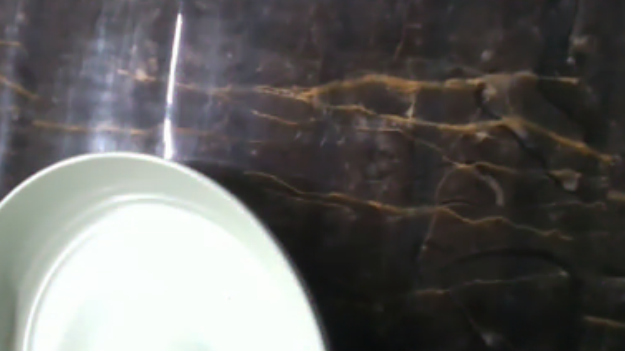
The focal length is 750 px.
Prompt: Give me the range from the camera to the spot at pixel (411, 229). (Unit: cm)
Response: 27.0 centimeters.

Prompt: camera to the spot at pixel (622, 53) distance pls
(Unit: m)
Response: 0.240 meters.

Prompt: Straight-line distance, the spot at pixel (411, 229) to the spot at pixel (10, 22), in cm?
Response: 22.4 centimeters.

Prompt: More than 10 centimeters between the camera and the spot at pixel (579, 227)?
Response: Yes.

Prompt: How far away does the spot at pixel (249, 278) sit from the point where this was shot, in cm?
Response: 29.5 centimeters.

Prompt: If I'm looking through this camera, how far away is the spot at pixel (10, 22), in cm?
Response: 36.5 centimeters.

